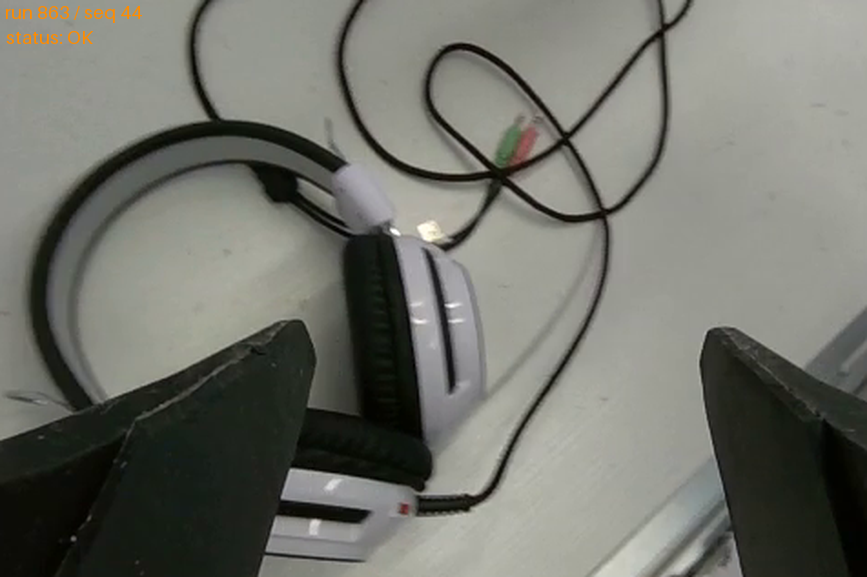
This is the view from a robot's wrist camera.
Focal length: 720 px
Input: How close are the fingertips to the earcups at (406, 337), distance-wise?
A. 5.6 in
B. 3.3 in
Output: A.
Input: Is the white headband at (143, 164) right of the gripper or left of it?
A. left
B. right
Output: A.
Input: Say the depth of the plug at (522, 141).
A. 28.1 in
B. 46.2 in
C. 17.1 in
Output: C.
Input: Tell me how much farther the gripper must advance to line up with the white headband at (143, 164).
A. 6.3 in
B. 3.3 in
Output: A.
